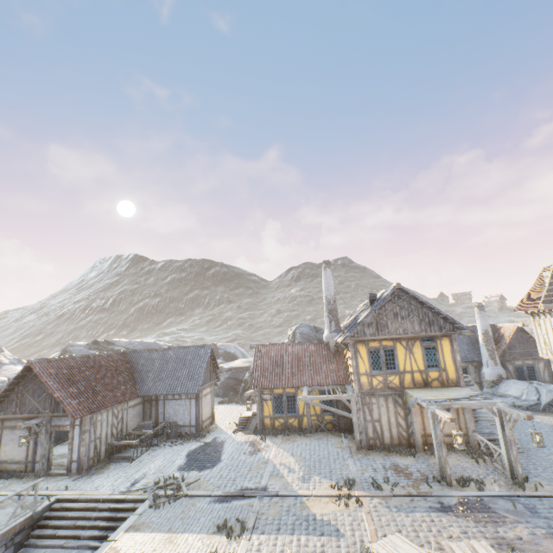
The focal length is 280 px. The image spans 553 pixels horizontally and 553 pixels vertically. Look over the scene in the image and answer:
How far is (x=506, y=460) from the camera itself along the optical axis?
11.7 m

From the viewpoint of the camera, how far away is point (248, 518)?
1019cm

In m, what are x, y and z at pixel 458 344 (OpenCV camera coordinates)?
(17.38, 6.48, 26.42)

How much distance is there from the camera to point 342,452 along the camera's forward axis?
1512cm

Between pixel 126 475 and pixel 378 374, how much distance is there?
14310 millimetres

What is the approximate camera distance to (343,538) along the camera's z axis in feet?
29.1

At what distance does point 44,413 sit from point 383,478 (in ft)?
58.0

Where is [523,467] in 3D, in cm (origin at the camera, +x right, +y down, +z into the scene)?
(1108, 856, 1242)

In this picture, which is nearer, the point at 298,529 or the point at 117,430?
the point at 298,529

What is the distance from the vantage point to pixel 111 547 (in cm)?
921

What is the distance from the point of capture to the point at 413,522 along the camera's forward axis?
9.41 metres

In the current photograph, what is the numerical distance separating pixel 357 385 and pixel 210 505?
921cm

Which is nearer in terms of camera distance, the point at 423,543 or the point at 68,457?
the point at 423,543

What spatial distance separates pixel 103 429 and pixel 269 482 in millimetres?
10375

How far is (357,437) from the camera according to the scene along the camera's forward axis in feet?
50.5

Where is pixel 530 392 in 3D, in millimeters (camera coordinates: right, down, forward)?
(19154, 8748, 20812)

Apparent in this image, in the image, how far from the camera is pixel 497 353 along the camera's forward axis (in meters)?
24.3

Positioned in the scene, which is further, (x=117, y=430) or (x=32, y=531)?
(x=117, y=430)

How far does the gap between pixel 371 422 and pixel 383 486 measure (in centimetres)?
400

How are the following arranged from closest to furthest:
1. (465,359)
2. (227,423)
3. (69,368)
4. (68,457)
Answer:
1. (68,457)
2. (69,368)
3. (227,423)
4. (465,359)

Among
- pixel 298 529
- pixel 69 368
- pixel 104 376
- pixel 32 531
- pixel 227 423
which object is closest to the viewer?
pixel 298 529

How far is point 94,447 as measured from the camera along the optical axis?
15359mm

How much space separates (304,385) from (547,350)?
602 inches
